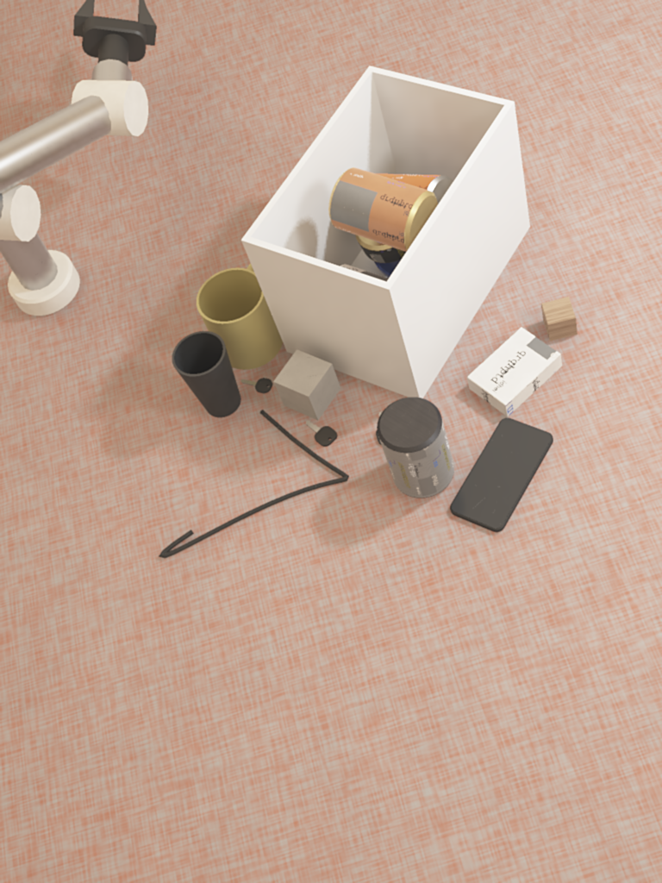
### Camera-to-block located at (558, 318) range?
1.56 m

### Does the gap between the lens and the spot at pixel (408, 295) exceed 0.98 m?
yes

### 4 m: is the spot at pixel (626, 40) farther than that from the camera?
no

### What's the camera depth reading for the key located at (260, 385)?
1.64 m

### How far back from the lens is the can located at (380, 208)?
1.47 m

